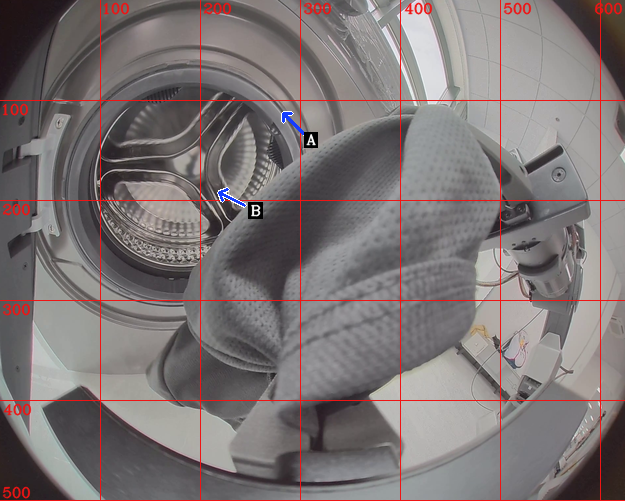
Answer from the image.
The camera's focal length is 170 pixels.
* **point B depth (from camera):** 446 mm
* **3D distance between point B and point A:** 363 mm
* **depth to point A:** 170 mm
